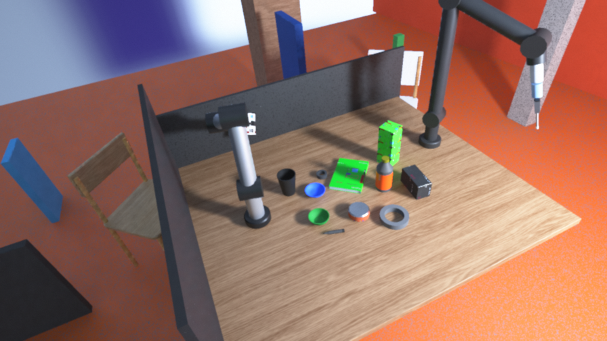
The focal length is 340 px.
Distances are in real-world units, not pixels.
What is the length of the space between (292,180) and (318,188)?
13.7cm

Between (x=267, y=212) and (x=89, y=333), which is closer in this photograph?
(x=267, y=212)

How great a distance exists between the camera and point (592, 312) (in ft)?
6.126

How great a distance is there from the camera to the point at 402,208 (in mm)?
1361

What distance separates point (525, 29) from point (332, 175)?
2.985ft

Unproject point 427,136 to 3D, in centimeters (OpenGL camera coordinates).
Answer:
(60.2, 16.6, -165.2)

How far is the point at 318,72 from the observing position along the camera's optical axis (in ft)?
5.756

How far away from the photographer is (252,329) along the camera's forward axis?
107.1 centimetres

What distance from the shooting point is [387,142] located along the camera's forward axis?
4.974 feet

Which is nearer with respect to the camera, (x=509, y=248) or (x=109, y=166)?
(x=509, y=248)

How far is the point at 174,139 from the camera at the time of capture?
1.632m

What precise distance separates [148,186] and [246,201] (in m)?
1.296

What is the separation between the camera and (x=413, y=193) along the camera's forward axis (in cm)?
142.9

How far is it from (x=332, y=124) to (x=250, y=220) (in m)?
0.803

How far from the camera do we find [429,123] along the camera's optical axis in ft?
5.223

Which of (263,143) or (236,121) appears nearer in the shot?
(236,121)

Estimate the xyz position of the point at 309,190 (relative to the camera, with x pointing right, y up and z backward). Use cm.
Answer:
(2.9, -8.9, -151.5)
